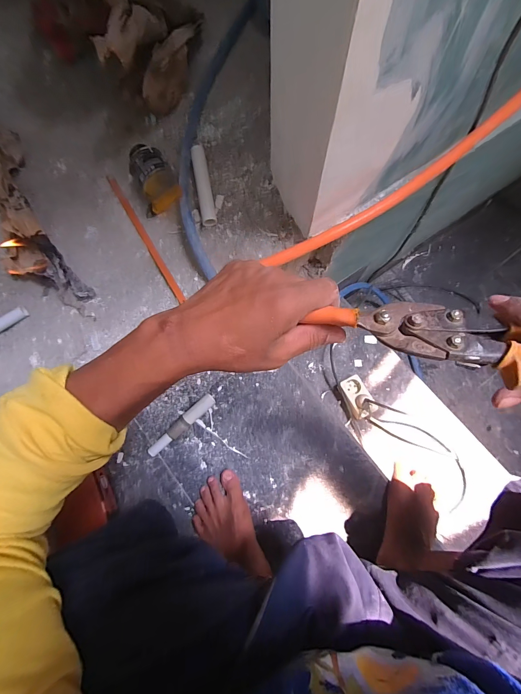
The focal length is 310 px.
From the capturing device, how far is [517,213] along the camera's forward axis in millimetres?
1122

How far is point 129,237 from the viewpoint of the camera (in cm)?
56.4

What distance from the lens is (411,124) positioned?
41.6 centimetres

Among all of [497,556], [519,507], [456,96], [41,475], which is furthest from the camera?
[456,96]

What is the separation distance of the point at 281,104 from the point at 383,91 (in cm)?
12.3

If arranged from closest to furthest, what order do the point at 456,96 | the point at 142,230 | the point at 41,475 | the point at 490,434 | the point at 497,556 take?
the point at 41,475 < the point at 497,556 < the point at 456,96 < the point at 142,230 < the point at 490,434

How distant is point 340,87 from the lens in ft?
0.952

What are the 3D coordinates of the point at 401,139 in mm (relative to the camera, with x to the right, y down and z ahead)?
(198, -291, 432)

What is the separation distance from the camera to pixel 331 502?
59.8cm

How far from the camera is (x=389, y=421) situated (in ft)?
2.711

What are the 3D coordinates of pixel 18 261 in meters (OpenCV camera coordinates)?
(-0.412, -0.145, 0.524)

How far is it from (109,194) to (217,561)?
2.050ft

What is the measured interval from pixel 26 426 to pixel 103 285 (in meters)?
0.392

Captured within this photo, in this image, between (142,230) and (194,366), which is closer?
(194,366)

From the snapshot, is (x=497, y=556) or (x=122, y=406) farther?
(x=497, y=556)

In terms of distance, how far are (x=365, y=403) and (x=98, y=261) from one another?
66.1cm

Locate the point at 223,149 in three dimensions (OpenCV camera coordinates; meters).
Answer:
(-0.071, -0.376, 0.586)

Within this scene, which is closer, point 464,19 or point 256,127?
point 464,19

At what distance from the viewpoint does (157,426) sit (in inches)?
24.84

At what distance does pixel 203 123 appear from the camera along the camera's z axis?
0.595 m

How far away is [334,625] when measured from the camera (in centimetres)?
31.6

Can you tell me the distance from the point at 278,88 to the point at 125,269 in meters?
0.362

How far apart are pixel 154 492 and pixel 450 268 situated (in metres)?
1.167
